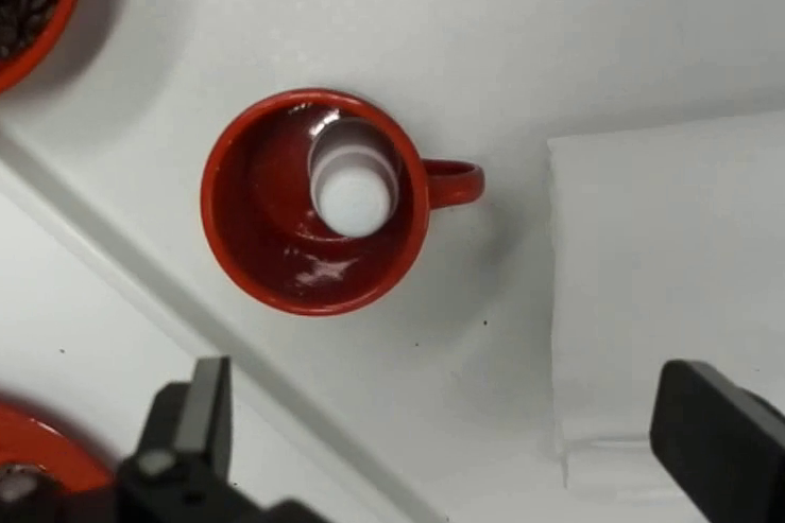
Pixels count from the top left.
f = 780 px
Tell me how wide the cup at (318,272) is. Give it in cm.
8.9

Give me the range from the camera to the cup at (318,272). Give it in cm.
36.2

